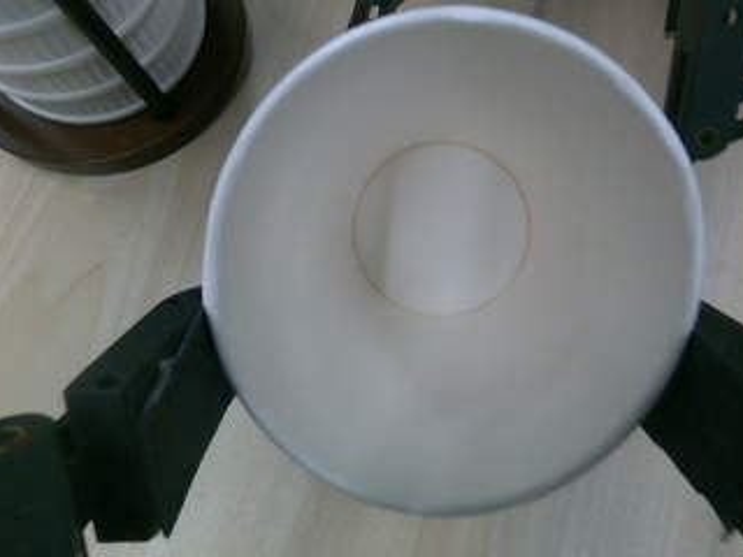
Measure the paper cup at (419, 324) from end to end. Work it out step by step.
Real size ≈ 7.3 cm
Edges: (338, 486), (565, 34)
Apparent size = √((565 - 338)² + (486 - 34)²) = 506 px
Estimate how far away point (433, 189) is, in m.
0.11
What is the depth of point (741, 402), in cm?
6.3
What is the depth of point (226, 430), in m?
0.17
